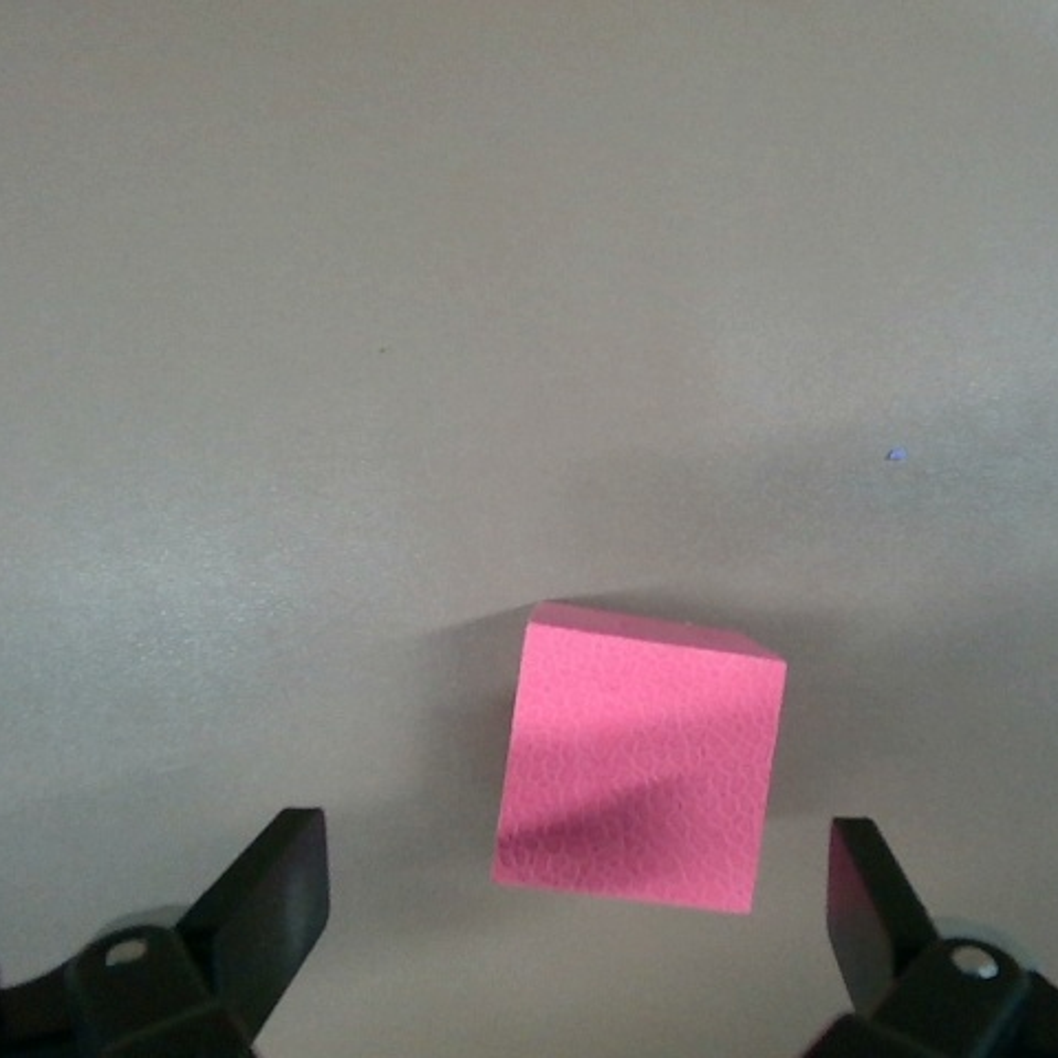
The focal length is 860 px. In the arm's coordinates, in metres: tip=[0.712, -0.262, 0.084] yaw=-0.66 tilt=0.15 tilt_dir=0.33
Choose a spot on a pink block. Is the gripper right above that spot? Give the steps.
Pink block: at (642, 717)
Spot straight below the gripper: (577, 822)
Offset right in the picture ~ 0.015 m
Offset up in the picture ~ 0.022 m
Picture right, in the arm's axes = (cos(yaw), sin(yaw)) = (cos(-0.66), sin(-0.66)) = (0.790, -0.613)
Picture up, in the arm's axes = (-sin(yaw), cos(yaw)) = (0.613, 0.790)
Move = offset right * picture right + offset up * picture up = 0.015 * (0.790, -0.613) + 0.022 * (0.613, 0.790) = (0.025, 0.008) m
Target = tip + move = (0.712, -0.262) + (0.025, 0.008) = (0.737, -0.254) m
Length of the move = sqrt(0.025**2 + 0.008**2) = 0.026 m
Lined up (within 0.02 m)? 0.026 >= 0.02, so no
